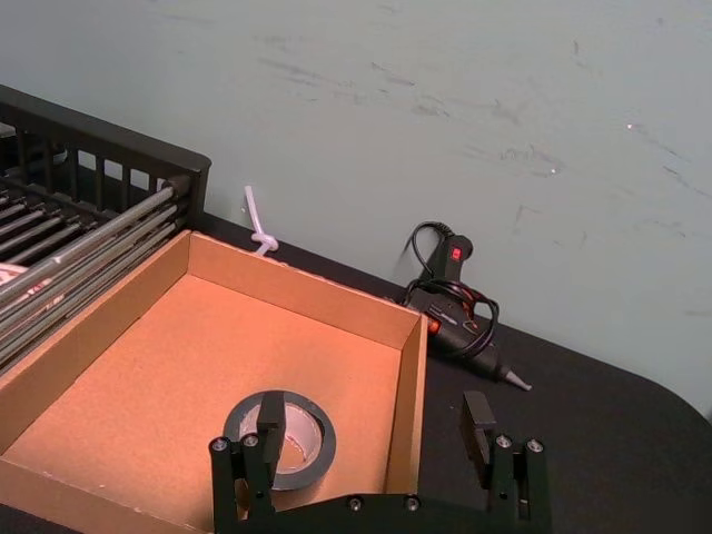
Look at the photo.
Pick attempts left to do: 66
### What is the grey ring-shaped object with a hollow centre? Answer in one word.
Tape

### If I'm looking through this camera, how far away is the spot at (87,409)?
237 mm

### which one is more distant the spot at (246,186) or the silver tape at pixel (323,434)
the spot at (246,186)

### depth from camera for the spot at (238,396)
273 mm

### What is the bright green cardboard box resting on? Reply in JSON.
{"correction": "the cardboard box is brown, not bright green", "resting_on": "a black table"}

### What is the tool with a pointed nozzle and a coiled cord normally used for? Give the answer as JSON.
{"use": "melting and applying hot glue to stick things together"}

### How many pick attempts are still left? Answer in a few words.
66 pick attempts

